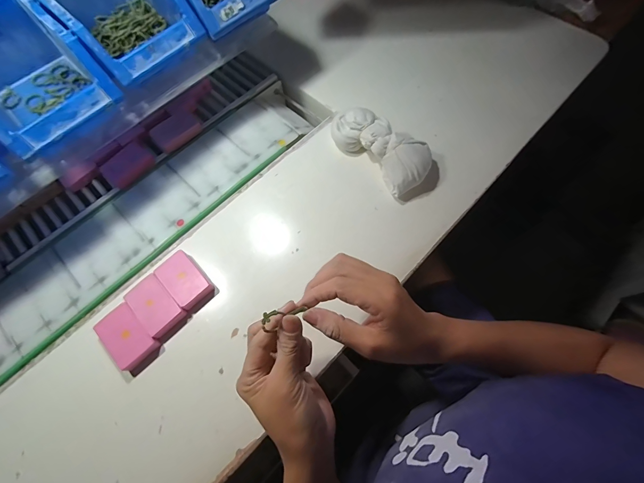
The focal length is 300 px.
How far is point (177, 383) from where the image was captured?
35.5 centimetres

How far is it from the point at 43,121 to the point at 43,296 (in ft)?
0.721

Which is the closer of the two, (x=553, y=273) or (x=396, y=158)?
(x=396, y=158)

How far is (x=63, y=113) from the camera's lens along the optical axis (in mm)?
324

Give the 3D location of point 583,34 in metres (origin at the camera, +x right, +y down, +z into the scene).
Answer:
(0.456, -0.362, 0.532)

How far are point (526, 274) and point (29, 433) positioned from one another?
1165mm

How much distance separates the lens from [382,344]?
250mm

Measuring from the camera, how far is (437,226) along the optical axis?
0.416m

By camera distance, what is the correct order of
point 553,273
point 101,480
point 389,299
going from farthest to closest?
point 553,273 → point 101,480 → point 389,299

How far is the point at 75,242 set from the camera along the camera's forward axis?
16.57 inches

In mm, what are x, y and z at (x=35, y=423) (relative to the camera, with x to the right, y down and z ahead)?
(-322, 204, 343)

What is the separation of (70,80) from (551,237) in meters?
1.173

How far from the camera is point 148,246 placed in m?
0.415

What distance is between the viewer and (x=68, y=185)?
45.8cm

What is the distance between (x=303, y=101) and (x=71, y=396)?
0.537 metres

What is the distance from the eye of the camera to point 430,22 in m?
0.590

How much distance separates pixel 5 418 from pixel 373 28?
0.796 metres

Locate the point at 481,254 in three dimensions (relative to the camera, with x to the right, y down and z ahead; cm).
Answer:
(52.8, 4.1, 100.6)

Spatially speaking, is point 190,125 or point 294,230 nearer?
point 294,230

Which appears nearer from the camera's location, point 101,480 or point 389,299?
point 389,299

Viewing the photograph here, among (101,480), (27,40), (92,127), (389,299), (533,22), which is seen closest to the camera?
(389,299)

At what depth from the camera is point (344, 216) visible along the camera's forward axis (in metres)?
0.434

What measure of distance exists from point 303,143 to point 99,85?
0.867 feet
